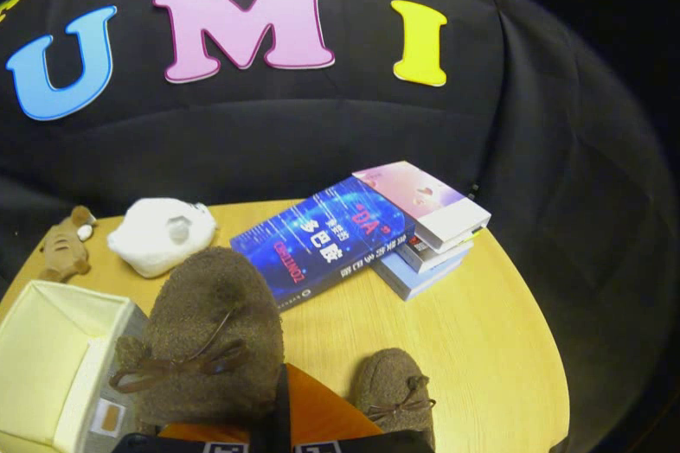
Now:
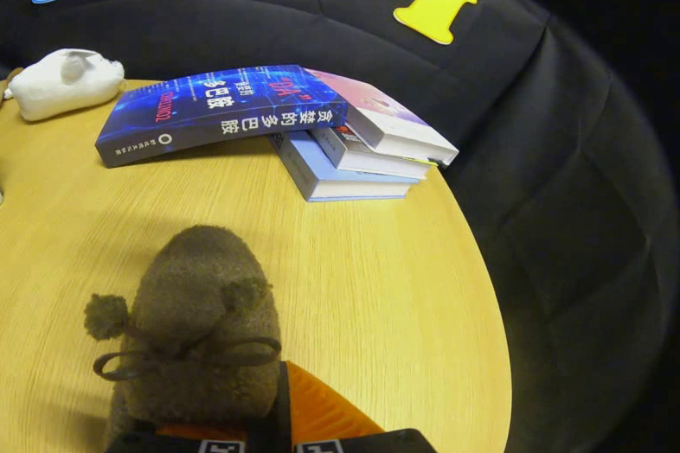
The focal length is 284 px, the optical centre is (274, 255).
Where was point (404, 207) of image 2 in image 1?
[463, 272]
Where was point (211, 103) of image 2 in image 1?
[325, 255]
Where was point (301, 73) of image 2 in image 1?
[365, 192]
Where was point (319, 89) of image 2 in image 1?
[389, 213]
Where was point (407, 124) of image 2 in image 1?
[451, 212]
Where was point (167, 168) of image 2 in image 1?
[308, 307]
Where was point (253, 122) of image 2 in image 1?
[359, 263]
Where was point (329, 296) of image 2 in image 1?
[440, 361]
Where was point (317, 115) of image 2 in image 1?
[396, 241]
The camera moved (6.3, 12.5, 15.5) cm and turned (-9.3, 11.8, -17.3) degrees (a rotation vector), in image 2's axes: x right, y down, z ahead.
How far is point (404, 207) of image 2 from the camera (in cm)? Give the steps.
Same point in image 1: (463, 272)
Lens distortion: too large to triangulate
Depth ≈ 33.9 cm
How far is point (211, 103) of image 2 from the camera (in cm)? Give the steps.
Same point in image 1: (325, 255)
Lens distortion: too large to triangulate
Depth ≈ 25.5 cm
